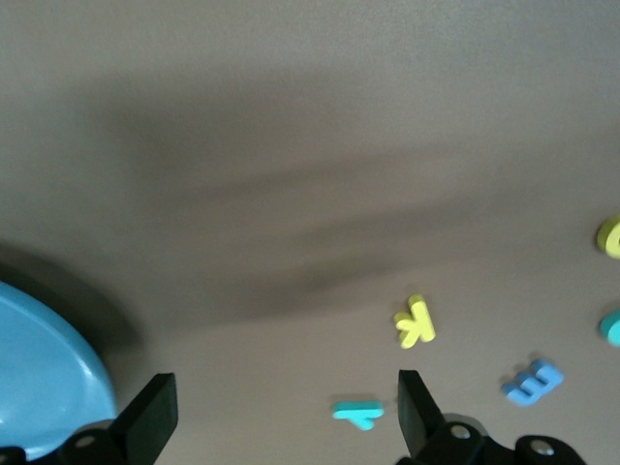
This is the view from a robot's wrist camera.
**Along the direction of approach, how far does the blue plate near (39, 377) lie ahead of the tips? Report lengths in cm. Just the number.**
8

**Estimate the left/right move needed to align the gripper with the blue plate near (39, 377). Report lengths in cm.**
left by 17

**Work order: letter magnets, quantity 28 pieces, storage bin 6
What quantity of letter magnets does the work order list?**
28 pieces

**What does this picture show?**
It shows a gripper's black fingers over a grey surface with a blue dish and several small, colourful letter-shaped pieces.

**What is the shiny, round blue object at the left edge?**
A bowl or plate

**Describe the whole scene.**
A plain grey surface with soft shadows across it holds a few small, colourful pieces that look like toy letters, in yellow, blue and turquoise. A shiny blue round dish is partly in view at the lower left. Two black gripper fingers reach in from the bottom edge.

